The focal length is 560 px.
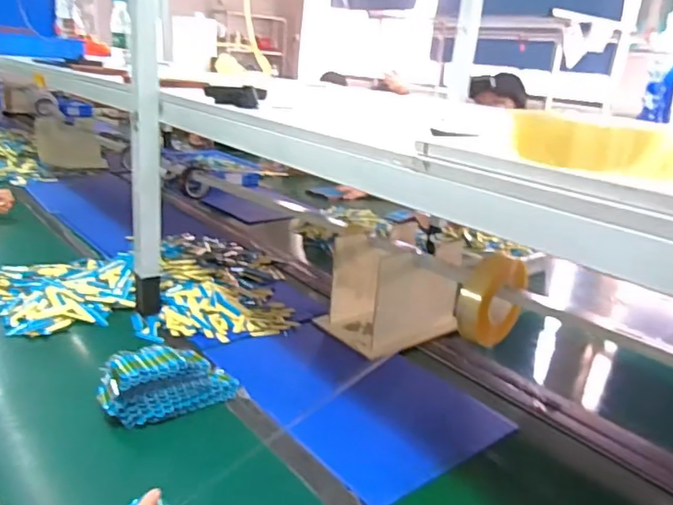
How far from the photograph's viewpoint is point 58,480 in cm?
103.9

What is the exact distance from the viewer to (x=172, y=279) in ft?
4.277

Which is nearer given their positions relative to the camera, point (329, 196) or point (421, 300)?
point (421, 300)

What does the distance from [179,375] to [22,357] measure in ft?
1.397

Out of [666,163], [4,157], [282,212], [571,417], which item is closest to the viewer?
[666,163]

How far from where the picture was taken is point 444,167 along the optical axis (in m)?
0.577

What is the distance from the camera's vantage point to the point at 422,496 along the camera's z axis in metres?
0.868

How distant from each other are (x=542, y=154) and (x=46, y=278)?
3.686ft

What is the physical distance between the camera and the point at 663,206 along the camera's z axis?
43.6 cm

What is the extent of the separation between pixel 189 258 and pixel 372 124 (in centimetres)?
55.0

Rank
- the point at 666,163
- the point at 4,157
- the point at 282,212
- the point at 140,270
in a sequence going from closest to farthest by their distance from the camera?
the point at 666,163 → the point at 140,270 → the point at 282,212 → the point at 4,157

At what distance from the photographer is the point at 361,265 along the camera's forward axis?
49.01 inches

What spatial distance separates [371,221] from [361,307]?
73.5 centimetres

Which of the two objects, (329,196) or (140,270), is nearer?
(140,270)

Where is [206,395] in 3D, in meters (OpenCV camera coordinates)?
(-0.217, 0.237, 0.920)

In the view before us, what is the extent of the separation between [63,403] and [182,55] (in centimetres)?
171.5

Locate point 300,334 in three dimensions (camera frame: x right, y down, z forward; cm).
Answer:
(-7.9, 17.5, 119.2)

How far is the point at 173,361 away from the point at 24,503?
1.599 ft

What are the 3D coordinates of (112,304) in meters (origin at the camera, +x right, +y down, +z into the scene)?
(-0.489, 0.115, 1.209)

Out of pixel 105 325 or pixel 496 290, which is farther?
pixel 105 325

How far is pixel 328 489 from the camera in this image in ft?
2.474

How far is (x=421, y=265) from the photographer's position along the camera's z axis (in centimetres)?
114.9

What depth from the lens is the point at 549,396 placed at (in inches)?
42.38
